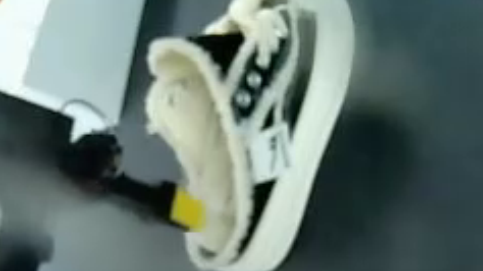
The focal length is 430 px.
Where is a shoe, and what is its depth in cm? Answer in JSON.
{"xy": [245, 96], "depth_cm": 26.7}
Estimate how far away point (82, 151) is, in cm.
24.4
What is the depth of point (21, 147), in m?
0.230
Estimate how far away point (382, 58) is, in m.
0.292
